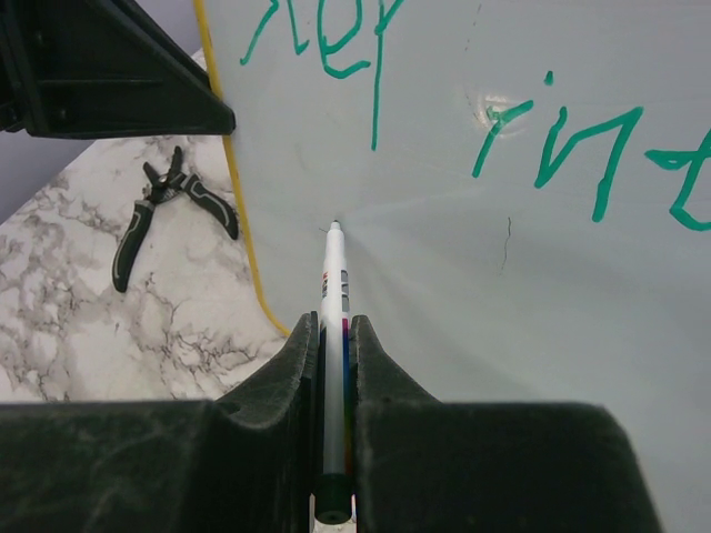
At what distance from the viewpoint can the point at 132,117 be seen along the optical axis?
0.663 feet

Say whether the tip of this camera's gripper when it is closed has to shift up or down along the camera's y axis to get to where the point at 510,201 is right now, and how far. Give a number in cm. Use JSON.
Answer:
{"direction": "up", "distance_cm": 4.2}

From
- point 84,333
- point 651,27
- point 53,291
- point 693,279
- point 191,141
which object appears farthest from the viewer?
point 191,141

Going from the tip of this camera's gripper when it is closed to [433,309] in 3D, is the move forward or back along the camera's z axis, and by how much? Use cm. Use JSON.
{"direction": "forward", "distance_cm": 4.4}

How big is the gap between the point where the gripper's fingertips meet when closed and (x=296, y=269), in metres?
0.108

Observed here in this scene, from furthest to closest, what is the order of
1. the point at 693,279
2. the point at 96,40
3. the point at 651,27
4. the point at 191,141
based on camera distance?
the point at 191,141, the point at 96,40, the point at 693,279, the point at 651,27

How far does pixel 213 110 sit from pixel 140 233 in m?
0.259

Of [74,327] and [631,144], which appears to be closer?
[631,144]

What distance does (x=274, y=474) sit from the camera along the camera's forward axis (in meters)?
0.059

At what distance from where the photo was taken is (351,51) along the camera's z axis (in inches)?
5.89

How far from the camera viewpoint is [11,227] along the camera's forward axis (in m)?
0.492

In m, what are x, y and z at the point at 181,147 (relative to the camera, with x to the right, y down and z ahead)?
(-0.197, -0.136, 0.481)

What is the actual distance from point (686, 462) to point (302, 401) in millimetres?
147

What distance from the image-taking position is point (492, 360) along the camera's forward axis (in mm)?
186

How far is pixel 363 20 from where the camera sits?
141 mm

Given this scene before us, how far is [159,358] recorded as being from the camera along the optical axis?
1.141 ft

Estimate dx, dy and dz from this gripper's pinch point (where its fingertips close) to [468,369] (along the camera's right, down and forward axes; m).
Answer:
(0.056, 0.026, 0.050)

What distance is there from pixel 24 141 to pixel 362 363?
60.5 cm

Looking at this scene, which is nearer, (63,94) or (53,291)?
(63,94)

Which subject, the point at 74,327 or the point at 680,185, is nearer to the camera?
the point at 680,185

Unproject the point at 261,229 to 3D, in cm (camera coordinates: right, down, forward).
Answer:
(-5.6, -2.3, 25.0)

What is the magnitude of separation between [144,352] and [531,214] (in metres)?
0.327

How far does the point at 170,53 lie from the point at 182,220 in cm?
24.1

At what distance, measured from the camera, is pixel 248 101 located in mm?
198

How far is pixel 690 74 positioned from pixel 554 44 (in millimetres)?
31

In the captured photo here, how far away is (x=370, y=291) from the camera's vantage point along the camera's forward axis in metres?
0.217

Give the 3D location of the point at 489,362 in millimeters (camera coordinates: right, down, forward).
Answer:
(56, 40, 188)
